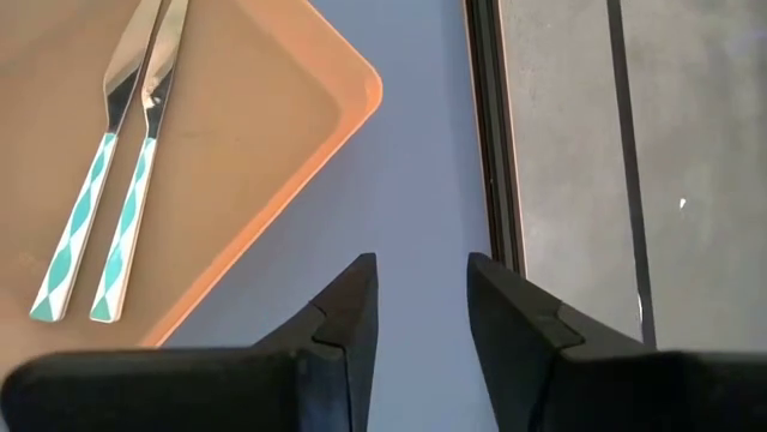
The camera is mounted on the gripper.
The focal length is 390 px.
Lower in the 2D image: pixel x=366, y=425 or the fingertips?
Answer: pixel x=366, y=425
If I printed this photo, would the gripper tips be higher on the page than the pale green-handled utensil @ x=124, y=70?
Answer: no
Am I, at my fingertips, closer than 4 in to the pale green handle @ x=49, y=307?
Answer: no
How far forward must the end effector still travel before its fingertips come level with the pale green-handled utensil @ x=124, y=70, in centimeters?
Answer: approx. 17.4 cm
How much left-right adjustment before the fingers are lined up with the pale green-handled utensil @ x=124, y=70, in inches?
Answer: left by 7.1 in
